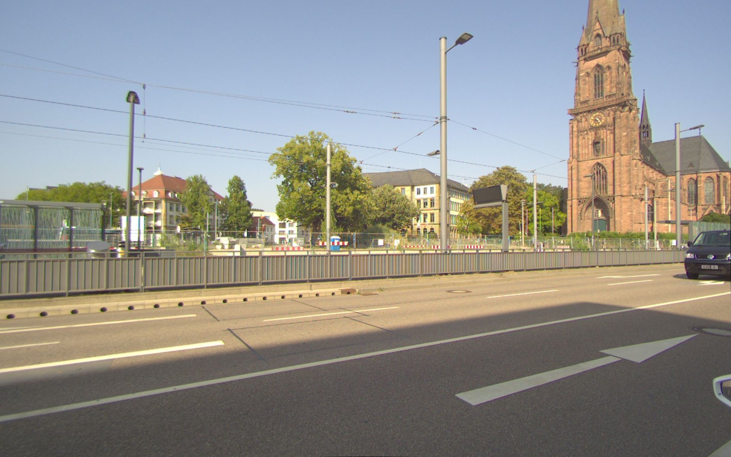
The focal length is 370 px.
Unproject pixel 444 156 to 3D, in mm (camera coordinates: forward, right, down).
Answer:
(14255, 2876, -2740)

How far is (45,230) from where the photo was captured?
1648 cm

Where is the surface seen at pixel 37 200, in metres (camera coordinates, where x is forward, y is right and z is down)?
(14.99, -13.22, -1.17)

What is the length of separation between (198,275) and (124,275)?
63.4 inches

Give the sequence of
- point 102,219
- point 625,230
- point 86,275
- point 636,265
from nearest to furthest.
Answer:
point 86,275
point 102,219
point 636,265
point 625,230

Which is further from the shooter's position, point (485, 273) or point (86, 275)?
point (485, 273)

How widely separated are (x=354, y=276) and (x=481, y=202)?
7.65m

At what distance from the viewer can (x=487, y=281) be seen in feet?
43.6

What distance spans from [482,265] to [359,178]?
204 feet

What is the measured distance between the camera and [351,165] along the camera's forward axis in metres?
76.2

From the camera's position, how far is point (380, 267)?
12.6m

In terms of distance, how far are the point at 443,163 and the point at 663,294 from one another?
780 centimetres

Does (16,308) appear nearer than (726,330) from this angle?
No

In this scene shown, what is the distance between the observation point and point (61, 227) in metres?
16.8

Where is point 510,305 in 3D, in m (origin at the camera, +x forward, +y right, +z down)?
(7.91, 2.99, 1.51)

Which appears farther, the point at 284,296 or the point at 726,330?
the point at 284,296

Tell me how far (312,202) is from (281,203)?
7.24 metres

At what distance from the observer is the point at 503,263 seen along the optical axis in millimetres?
15681

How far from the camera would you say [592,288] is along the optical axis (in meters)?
10.9

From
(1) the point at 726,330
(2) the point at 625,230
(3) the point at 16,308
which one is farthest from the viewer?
(2) the point at 625,230

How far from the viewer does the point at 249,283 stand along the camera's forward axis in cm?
1027

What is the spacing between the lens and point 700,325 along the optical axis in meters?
6.14

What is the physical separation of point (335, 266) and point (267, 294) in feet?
8.19
